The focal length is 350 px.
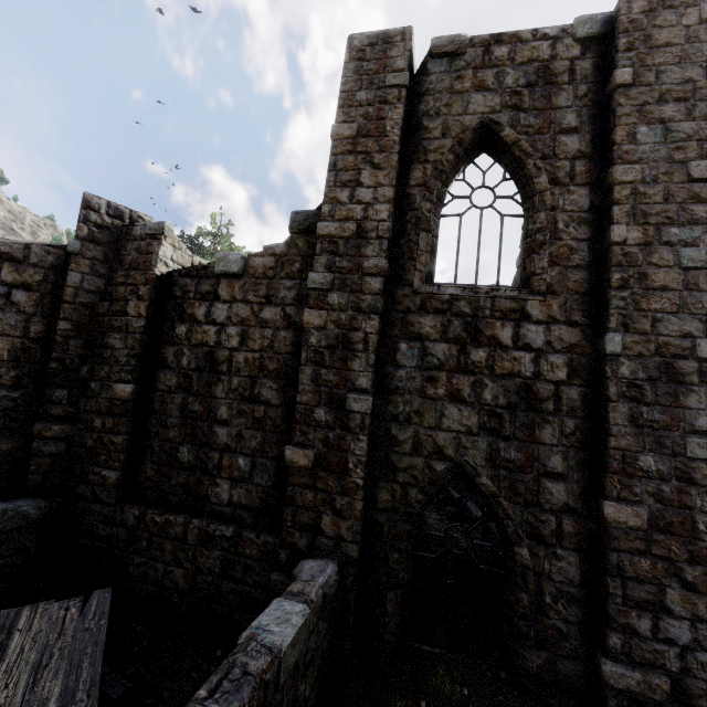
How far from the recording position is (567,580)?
507cm

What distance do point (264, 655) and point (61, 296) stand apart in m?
7.59

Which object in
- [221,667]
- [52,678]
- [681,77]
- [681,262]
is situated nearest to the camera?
[221,667]

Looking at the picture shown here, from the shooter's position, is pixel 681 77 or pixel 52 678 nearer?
pixel 52 678

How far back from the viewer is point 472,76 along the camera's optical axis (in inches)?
259

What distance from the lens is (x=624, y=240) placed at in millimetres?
5254

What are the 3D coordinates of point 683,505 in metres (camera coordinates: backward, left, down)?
(-4.65, -4.34, 2.00)

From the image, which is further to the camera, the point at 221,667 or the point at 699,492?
the point at 699,492

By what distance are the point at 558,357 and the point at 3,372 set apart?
32.4ft

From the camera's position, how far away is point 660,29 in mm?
5633

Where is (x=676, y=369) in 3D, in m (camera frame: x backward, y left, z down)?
(-4.89, -4.47, 0.22)

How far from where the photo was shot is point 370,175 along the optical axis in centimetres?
636

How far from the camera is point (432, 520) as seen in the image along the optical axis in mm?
10492

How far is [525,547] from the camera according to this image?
17.1ft

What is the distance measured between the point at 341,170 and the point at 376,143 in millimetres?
786

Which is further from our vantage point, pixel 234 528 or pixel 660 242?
pixel 234 528

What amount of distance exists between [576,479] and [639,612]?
1.67 meters

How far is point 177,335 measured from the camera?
7.16 meters

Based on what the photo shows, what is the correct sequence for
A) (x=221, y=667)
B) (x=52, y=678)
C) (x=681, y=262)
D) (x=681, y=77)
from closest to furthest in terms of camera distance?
(x=221, y=667), (x=52, y=678), (x=681, y=262), (x=681, y=77)

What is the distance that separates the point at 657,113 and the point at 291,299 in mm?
6577

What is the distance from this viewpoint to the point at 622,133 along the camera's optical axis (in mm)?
5520

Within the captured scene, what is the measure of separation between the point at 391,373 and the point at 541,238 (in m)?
3.37

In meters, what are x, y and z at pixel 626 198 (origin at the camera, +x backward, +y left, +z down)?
(-5.36, -4.15, -2.35)
